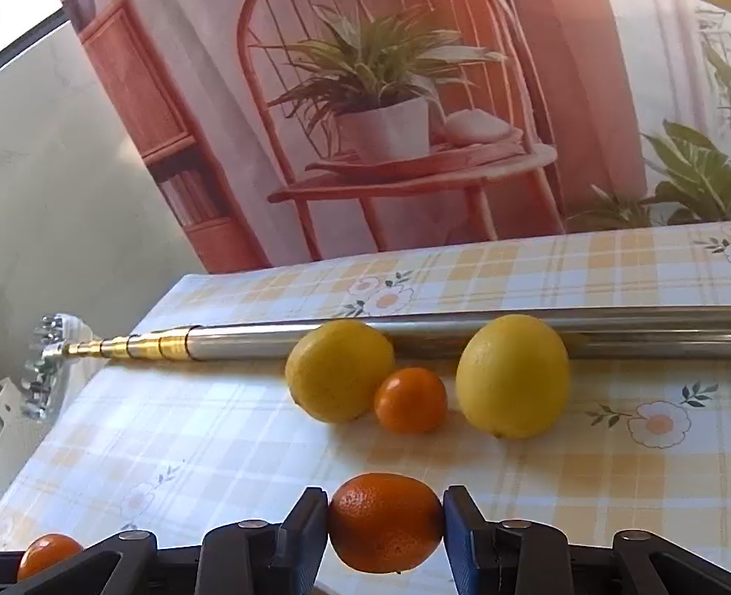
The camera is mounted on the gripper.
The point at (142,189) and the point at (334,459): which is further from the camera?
The point at (142,189).
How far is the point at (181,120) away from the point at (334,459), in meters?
0.755 meters.
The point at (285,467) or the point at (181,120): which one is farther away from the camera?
The point at (181,120).
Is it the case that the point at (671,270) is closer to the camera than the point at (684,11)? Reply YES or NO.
YES.
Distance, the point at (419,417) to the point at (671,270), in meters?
0.195 meters.
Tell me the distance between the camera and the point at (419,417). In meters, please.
0.272 meters.
